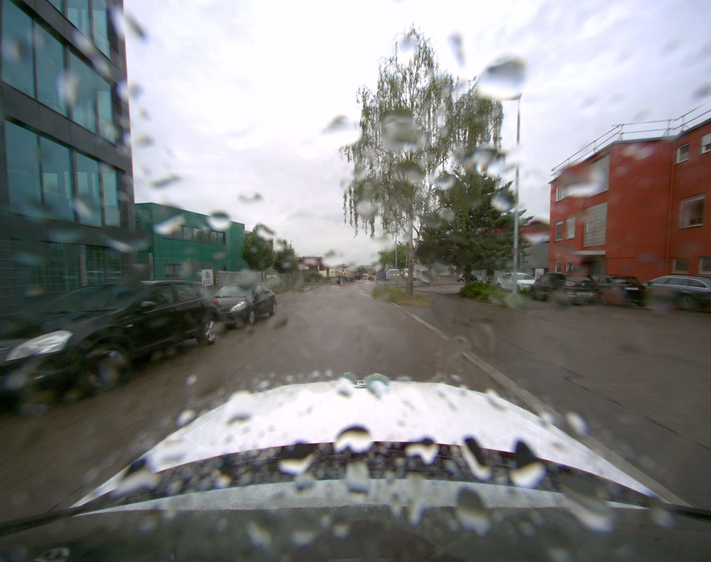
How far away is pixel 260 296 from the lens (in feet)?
31.3

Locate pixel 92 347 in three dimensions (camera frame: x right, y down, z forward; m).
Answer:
(-3.61, 0.91, 3.58)

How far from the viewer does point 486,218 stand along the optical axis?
578 inches

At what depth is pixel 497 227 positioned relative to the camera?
1653 centimetres

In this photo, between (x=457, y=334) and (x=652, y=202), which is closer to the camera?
(x=457, y=334)

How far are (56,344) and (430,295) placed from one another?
670 inches

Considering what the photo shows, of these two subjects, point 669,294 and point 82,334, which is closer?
point 82,334

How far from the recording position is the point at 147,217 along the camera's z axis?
24.8 metres

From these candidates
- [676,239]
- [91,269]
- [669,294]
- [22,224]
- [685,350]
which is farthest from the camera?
[676,239]

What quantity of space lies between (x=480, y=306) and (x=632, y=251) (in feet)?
42.3

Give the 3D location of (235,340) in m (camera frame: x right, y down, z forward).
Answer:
(-3.24, 1.56, 6.89)

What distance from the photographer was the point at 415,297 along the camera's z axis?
49.4ft

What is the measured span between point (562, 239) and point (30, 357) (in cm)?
2874

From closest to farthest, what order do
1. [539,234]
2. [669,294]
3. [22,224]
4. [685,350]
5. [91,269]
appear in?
[685,350]
[91,269]
[22,224]
[669,294]
[539,234]

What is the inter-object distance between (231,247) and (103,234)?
76.3 ft

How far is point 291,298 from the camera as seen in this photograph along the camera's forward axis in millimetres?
20947

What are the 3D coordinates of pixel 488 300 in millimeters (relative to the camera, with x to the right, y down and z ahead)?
(6205, 1014, 12849)

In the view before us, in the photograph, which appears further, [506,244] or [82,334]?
[506,244]

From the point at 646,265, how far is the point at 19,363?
83.4ft

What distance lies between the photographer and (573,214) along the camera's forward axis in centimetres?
2071

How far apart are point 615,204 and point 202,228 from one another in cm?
3709

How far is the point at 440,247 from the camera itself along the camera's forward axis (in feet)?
61.6

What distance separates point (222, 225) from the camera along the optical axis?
3346cm
